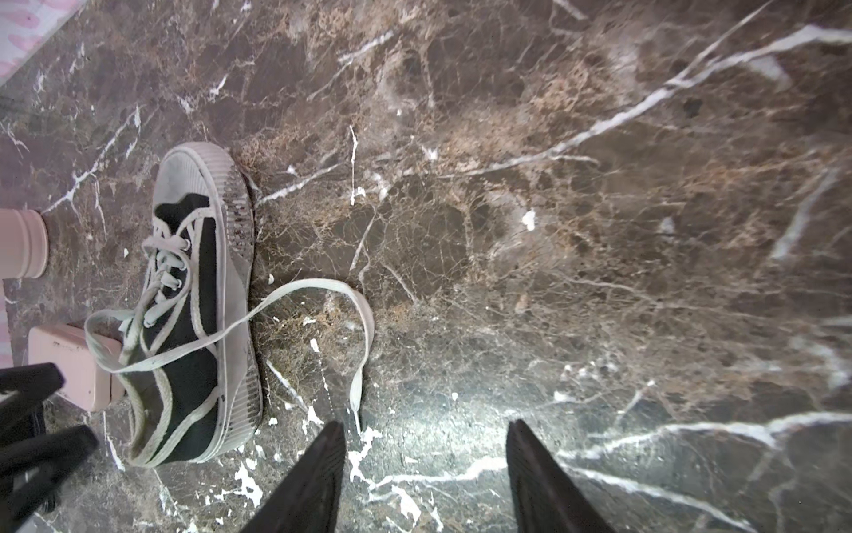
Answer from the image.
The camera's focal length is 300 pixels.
Which side edge, left or right, could the sneaker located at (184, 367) reach only after the longer sideways trip?
=> Right.
To keep the sneaker in view, which half of the photo should you cover, the right or left?
=> Right.
